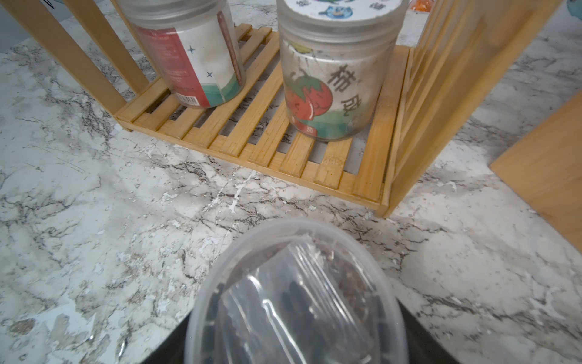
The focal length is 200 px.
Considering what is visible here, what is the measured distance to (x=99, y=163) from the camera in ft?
0.698

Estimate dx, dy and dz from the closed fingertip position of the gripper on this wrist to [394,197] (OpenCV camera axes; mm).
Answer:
(72, -40, 50)

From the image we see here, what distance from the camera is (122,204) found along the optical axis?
0.614 feet

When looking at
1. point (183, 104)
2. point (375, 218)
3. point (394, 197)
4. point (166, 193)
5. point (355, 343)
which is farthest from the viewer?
point (183, 104)

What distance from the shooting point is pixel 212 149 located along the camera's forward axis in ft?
0.619

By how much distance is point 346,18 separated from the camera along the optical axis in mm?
111

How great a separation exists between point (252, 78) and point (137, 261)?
20.2 cm

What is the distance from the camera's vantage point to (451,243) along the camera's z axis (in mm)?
155

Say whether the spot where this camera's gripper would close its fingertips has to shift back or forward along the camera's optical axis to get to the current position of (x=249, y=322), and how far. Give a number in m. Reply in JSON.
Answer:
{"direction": "back", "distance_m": 0.032}

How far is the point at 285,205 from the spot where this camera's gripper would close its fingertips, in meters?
0.088

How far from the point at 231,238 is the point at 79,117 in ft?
0.842

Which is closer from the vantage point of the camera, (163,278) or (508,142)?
(163,278)

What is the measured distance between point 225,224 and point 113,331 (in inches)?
3.78

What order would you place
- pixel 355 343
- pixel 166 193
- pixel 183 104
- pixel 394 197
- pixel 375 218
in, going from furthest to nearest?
pixel 183 104 > pixel 166 193 > pixel 375 218 > pixel 394 197 > pixel 355 343

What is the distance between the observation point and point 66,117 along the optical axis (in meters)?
0.251

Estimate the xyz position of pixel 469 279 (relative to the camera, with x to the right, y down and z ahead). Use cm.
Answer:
(12.4, 6.5, 14.2)

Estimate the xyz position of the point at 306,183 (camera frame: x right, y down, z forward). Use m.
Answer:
(0.012, 0.002, 0.171)

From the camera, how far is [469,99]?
7.4 cm

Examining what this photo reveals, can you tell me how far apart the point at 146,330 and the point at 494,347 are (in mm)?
224

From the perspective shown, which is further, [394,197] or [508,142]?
[508,142]

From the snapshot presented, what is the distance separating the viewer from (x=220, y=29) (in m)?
0.173

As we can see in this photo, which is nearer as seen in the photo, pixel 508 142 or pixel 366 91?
pixel 366 91

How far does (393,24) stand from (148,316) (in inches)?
9.33

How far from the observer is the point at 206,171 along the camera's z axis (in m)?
0.199

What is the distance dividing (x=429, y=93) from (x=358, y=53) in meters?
0.051

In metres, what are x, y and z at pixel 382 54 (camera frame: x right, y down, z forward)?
(0.056, -0.074, 0.127)

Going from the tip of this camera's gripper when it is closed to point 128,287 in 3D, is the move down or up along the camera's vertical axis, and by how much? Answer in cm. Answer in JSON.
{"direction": "down", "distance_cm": 2.4}
